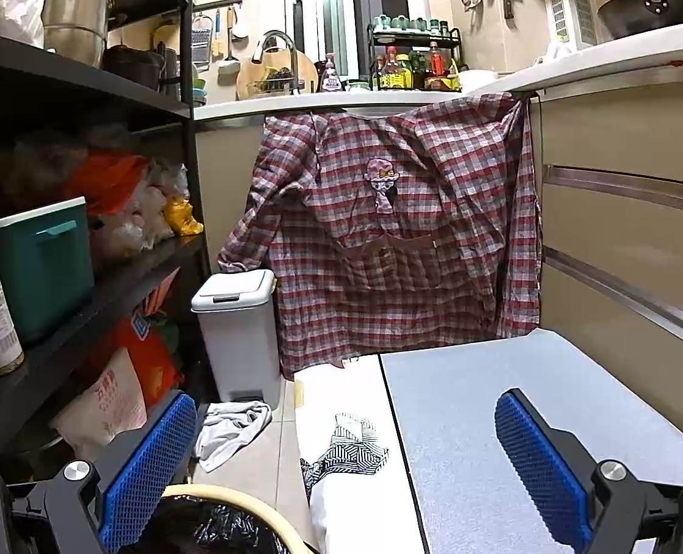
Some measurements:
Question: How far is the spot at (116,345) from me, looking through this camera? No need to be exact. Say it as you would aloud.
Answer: Six hundred twenty-four millimetres.

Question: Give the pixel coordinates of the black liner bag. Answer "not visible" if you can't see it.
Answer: (235,536)

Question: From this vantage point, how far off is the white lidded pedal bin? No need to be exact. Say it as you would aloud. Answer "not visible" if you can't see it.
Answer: Eight hundred ninety-seven millimetres.

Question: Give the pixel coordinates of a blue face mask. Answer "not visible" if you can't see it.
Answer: not visible

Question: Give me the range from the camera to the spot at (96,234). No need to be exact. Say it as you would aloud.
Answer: Six hundred fifty-nine millimetres.

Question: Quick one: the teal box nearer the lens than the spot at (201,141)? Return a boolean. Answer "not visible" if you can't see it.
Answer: True

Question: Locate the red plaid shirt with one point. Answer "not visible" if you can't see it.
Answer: (394,231)

